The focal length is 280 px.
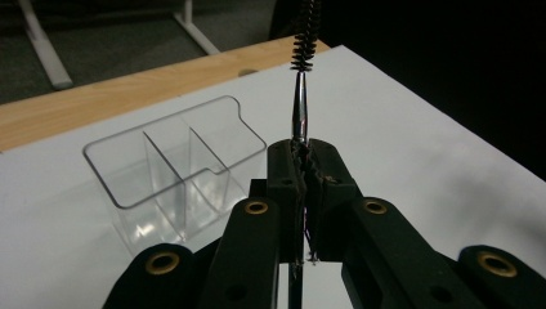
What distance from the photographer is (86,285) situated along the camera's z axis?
8.80 inches

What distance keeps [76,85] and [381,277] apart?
150.5 cm

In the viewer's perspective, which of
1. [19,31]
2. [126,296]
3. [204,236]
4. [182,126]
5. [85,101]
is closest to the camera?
[126,296]

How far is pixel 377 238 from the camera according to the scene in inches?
2.37

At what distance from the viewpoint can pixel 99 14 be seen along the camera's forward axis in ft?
5.298

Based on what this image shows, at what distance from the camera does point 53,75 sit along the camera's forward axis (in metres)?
1.179

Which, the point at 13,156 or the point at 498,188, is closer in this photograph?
the point at 13,156

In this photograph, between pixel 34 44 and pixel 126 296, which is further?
pixel 34 44

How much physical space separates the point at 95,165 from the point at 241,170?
108 millimetres

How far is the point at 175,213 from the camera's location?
0.701 feet

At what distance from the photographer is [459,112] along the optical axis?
88.0 cm

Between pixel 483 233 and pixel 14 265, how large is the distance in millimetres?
496

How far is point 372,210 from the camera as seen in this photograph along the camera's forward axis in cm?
7.2

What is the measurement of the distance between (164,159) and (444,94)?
3.226ft

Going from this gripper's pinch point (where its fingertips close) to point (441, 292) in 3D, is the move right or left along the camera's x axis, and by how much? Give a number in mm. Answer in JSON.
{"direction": "right", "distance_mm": 19}

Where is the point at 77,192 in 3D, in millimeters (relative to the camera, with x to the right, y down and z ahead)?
(-192, 37, 272)

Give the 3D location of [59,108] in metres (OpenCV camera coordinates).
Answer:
(-0.274, -0.059, 0.356)

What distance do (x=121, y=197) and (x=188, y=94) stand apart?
0.215m

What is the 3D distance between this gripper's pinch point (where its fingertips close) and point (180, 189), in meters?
0.110

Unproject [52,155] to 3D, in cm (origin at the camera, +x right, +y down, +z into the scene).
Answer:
(-23.2, 0.0, 29.2)

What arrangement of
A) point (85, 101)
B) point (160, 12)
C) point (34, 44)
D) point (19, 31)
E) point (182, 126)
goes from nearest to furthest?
point (182, 126) < point (85, 101) < point (34, 44) < point (19, 31) < point (160, 12)

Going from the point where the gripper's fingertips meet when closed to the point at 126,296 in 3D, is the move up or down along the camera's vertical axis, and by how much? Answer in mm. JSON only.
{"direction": "down", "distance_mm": 18}

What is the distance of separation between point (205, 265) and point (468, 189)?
45.5cm

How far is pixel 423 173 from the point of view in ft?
1.333

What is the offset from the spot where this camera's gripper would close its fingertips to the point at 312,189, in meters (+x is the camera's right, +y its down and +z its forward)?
(0.002, 0.003, -0.028)

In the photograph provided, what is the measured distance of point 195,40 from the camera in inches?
63.64

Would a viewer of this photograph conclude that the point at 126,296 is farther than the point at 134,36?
No
